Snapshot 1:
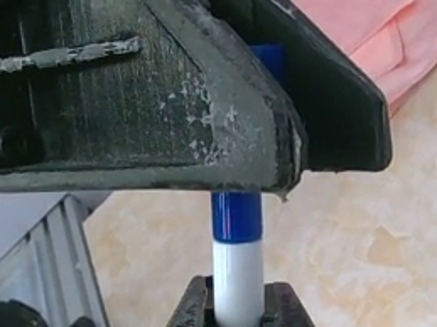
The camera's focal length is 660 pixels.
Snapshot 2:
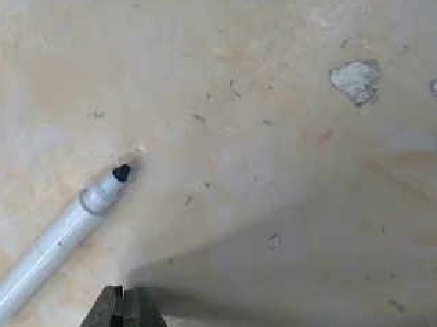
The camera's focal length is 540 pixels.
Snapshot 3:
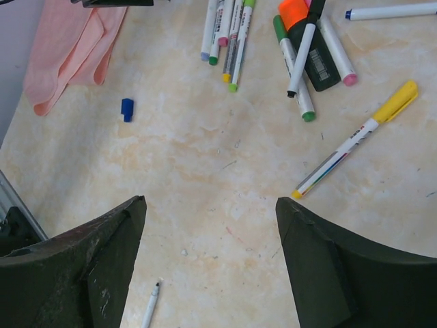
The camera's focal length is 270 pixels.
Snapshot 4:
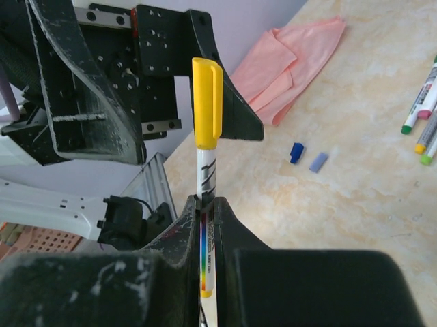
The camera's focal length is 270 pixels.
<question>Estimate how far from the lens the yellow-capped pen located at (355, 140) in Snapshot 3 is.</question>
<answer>The depth is 24.0 centimetres.</answer>
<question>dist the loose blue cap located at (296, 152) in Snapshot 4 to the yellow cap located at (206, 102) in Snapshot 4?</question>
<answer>Around 32.6 centimetres, point to point.</answer>
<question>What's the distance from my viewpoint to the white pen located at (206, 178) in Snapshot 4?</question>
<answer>The camera is 13.4 centimetres from the white pen located at (206, 178) in Snapshot 4.</answer>
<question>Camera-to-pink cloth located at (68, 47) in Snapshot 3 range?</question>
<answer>Maybe 48.3 centimetres.</answer>
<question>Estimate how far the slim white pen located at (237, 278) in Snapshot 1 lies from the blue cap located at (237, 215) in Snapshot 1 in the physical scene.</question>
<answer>Just about 1.1 centimetres.</answer>
